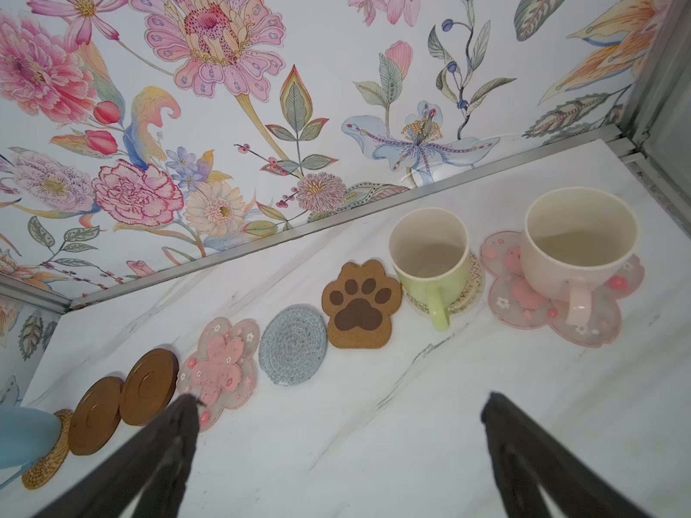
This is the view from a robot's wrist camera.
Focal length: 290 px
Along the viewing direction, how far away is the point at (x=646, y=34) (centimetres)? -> Approximately 33.6 centimetres.
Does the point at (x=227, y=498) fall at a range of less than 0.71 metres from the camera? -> Yes.
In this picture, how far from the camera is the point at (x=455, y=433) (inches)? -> Approximately 12.3 inches.
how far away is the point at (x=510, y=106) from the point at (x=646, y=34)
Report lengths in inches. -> Approximately 5.7 inches.
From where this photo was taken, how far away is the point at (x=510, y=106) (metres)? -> Approximately 0.406 metres.
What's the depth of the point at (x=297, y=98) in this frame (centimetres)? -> Approximately 37.4 centimetres.
